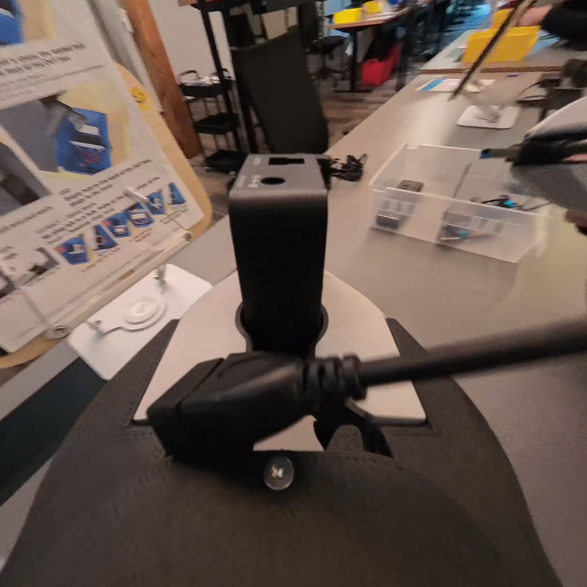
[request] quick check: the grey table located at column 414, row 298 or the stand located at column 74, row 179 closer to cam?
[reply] stand
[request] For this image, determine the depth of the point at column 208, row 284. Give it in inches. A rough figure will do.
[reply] 20
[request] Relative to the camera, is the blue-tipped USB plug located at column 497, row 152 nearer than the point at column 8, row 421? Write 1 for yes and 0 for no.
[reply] 1
